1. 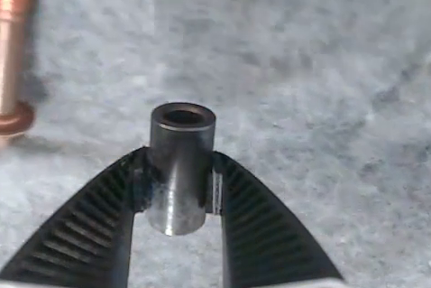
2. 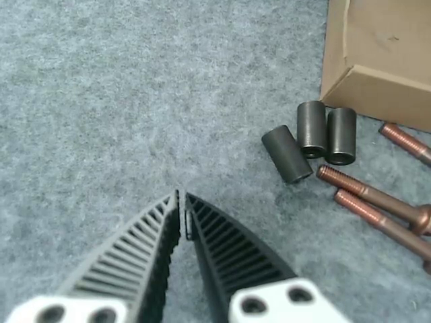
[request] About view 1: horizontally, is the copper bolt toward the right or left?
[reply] left
